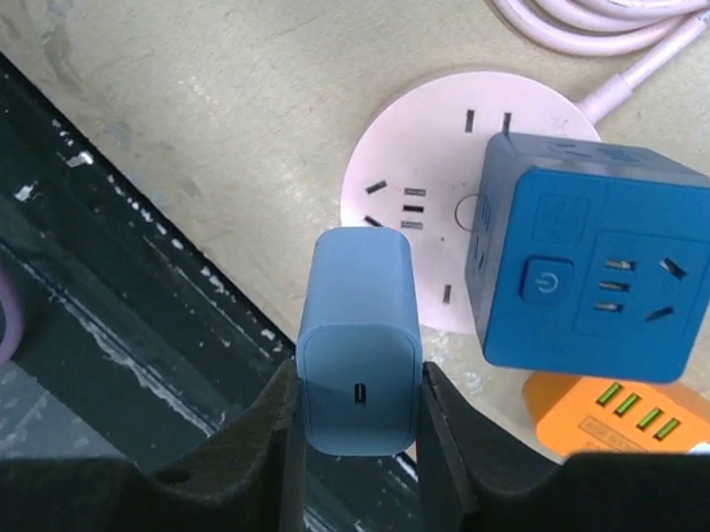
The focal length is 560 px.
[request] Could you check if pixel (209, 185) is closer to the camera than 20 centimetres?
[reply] no
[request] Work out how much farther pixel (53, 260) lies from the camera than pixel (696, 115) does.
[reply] roughly 4.6 centimetres
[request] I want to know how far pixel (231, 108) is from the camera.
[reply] roughly 23.0 centimetres
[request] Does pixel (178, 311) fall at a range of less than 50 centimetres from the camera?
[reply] yes
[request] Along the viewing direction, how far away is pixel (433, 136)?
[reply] roughly 19.8 centimetres
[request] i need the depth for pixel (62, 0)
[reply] roughly 22.2 centimetres
